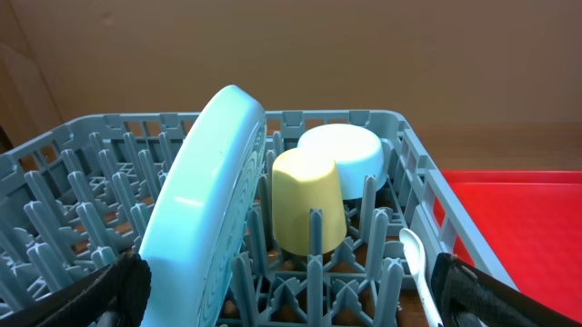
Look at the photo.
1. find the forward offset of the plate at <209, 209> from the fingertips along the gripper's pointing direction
About 2.0 cm.
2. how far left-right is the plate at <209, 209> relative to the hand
2.9 cm left.
